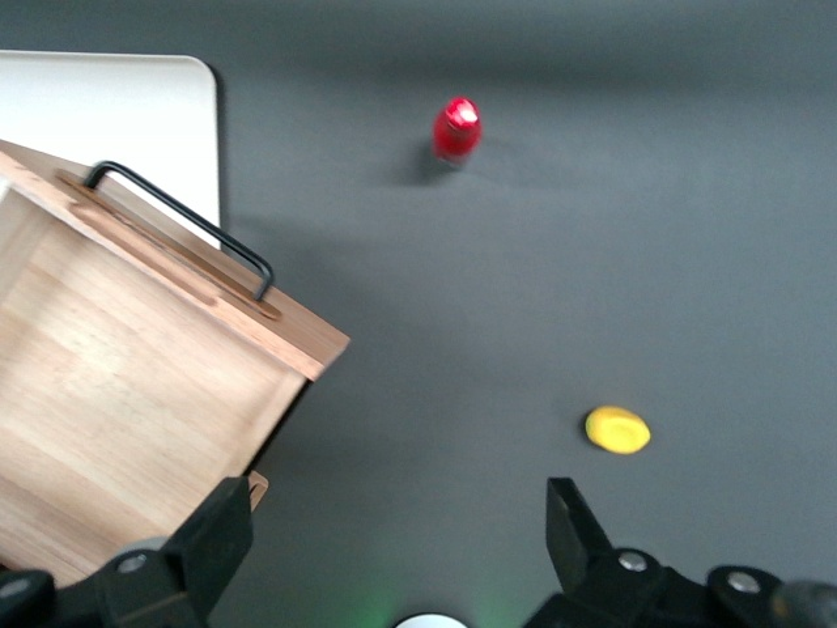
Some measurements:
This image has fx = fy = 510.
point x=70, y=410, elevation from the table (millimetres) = 210
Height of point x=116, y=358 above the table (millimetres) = 209
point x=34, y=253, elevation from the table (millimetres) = 208
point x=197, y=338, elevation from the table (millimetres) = 210
